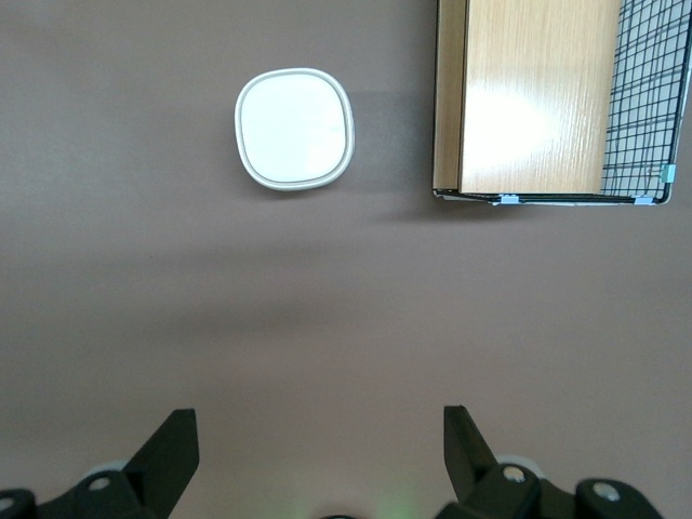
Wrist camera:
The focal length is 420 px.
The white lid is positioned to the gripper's left.
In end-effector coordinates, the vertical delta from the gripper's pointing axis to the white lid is 17 cm up.
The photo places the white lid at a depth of 46 cm.
